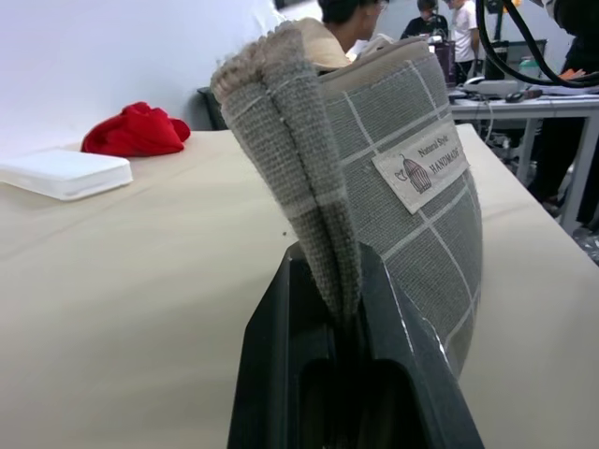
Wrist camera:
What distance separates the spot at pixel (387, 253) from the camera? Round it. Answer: It's about 0.12 metres away.
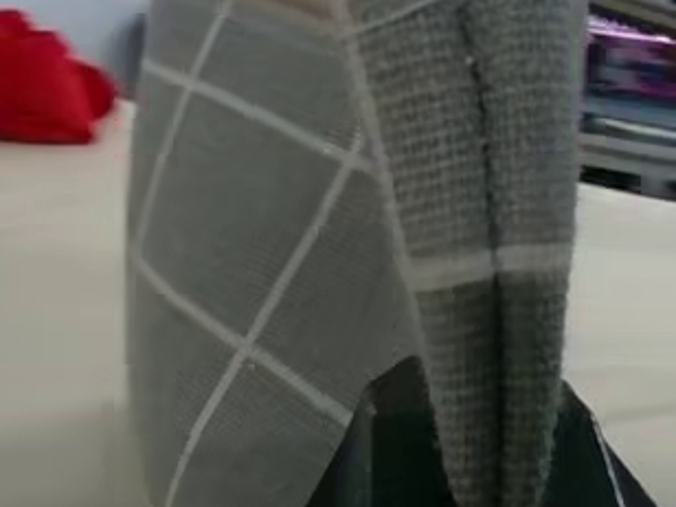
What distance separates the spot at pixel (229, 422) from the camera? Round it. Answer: It's about 0.13 metres away.
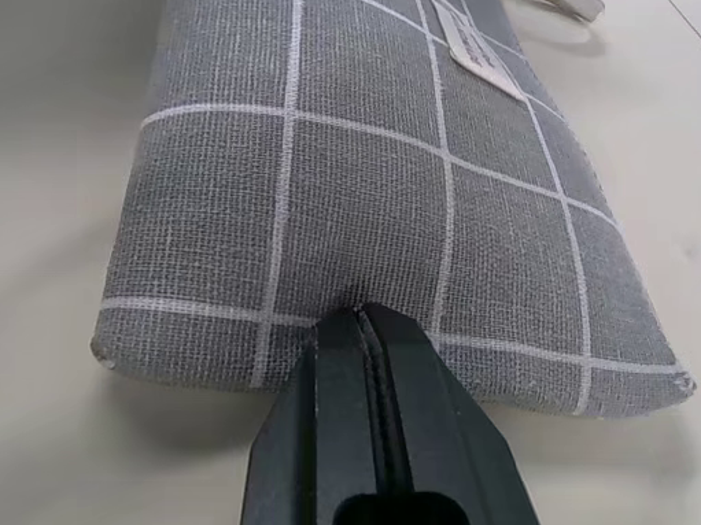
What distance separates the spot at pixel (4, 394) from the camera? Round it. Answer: It's about 0.09 metres away.
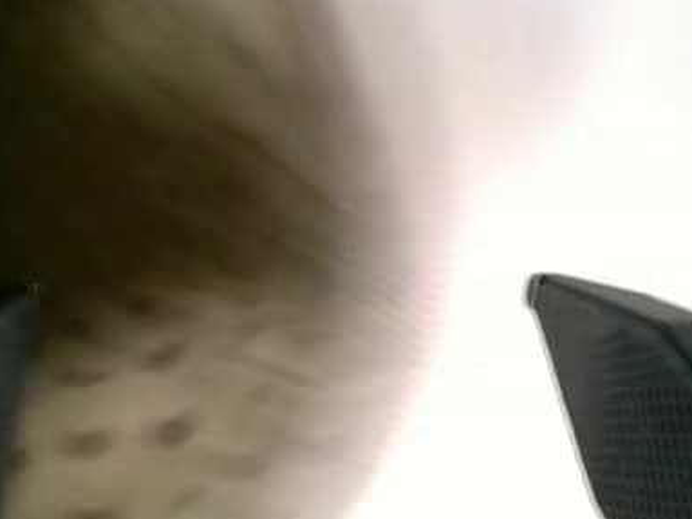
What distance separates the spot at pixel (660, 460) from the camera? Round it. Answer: It's about 0.08 metres away.
